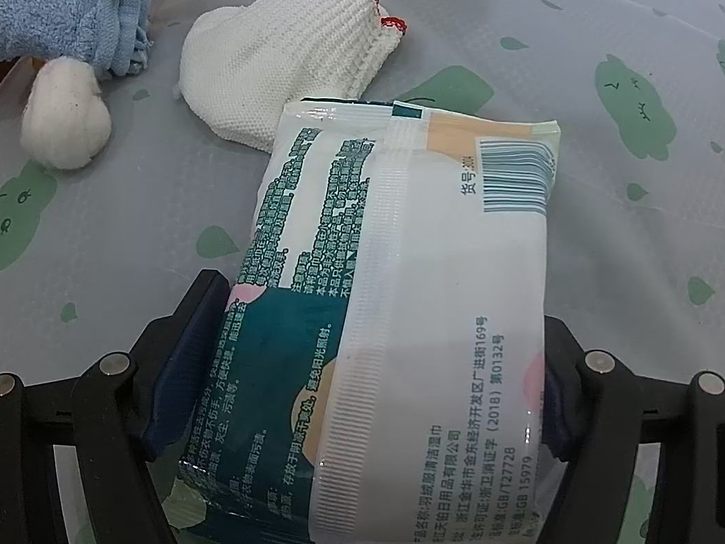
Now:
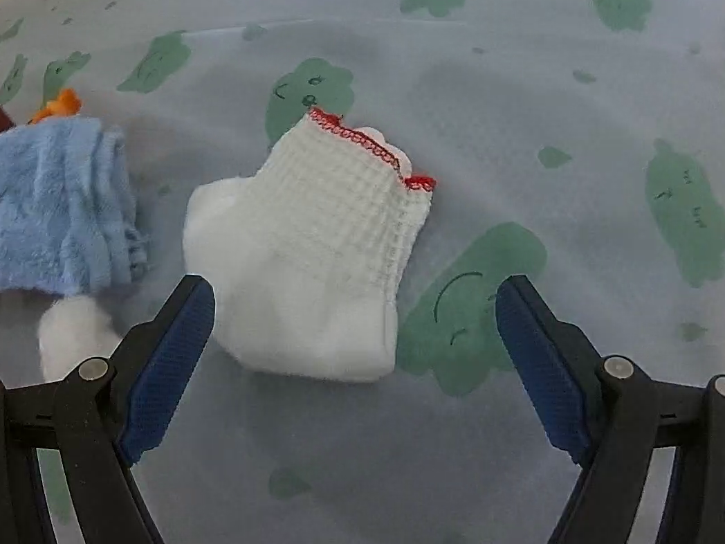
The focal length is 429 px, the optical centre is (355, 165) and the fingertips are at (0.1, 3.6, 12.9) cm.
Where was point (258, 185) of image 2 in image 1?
out of view
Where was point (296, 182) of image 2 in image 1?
out of view
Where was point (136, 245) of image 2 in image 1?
[141, 47]
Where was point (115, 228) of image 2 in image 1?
[131, 21]
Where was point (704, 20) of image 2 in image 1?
out of view
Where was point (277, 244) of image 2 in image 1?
[265, 34]
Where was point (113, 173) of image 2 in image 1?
out of view
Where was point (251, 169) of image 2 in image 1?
out of view
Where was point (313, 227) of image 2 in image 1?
[299, 23]
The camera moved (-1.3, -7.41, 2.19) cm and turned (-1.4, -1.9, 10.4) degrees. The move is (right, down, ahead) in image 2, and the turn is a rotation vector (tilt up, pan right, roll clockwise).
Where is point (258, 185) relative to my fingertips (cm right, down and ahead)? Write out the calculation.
Same point in image 1: out of view, so can't triangulate
Estimated depth ~ 15.0 cm
Right of the camera = (x - centre x) * depth / focal length = (258 - 355) * 15.0 / 429 = -3.4 cm
Down from the camera = (y - centre y) * depth / focal length = (185 - 165) * 15.0 / 429 = 0.7 cm
Offset = (right, down, depth) - fingertips = (-3.4, 0.7, 15.0) - (0.1, 3.6, 12.9) = (-3.5, -2.9, 2.1) cm
Between the fingers? no
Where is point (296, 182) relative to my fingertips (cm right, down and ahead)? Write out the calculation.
Same point in image 1: out of view, so can't triangulate
Estimated depth ~ 14.2 cm
Right of the camera = (x - centre x) * depth / focal length = (296 - 355) * 14.2 / 429 = -2.0 cm
Down from the camera = (y - centre y) * depth / focal length = (182 - 165) * 14.2 / 429 = 0.6 cm
Offset = (right, down, depth) - fingertips = (-2.0, 0.6, 14.2) - (0.1, 3.6, 12.9) = (-2.1, -3.0, 1.3) cm
Between the fingers? no
